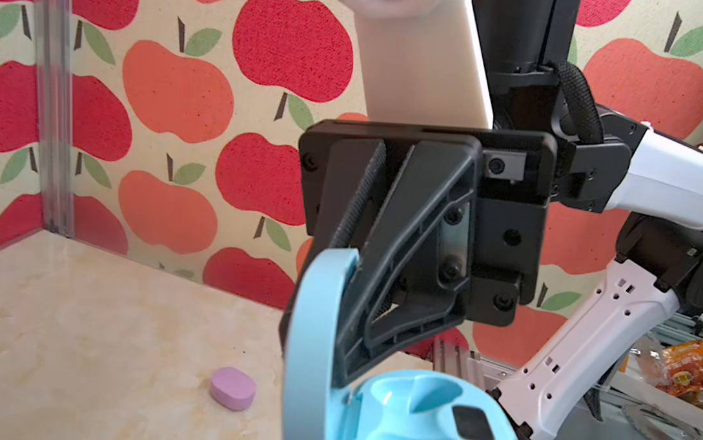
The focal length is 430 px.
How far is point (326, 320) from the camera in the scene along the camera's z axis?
0.290 feet

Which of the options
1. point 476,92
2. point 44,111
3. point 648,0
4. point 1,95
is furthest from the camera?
point 44,111

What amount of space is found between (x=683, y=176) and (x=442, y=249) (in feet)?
0.896

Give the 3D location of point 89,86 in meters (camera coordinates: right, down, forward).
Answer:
(-0.432, -0.203, 0.765)

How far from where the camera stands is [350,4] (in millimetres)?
119

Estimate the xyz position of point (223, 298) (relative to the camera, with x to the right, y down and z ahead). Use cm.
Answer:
(-21.3, 12.7, 74.2)

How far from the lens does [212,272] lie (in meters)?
0.834

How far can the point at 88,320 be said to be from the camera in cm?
62.3

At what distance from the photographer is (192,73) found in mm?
722

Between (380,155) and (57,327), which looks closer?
(380,155)

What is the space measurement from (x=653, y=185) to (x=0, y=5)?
834 mm

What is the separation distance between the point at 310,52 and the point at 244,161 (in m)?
0.202

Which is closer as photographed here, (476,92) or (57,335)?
(476,92)

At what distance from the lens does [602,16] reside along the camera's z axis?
0.588m

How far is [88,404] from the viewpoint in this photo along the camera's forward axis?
507 mm

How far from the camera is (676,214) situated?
1.049 ft

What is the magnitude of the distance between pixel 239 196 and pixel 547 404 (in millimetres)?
570

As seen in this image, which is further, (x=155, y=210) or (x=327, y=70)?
(x=155, y=210)

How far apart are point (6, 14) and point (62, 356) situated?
1.538ft

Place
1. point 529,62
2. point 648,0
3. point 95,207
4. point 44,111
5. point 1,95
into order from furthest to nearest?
point 95,207, point 44,111, point 1,95, point 648,0, point 529,62

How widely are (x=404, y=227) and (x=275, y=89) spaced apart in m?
0.626

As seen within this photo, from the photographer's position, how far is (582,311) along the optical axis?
1.404 feet

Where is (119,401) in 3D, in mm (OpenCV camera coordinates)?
(-273, 203, 521)
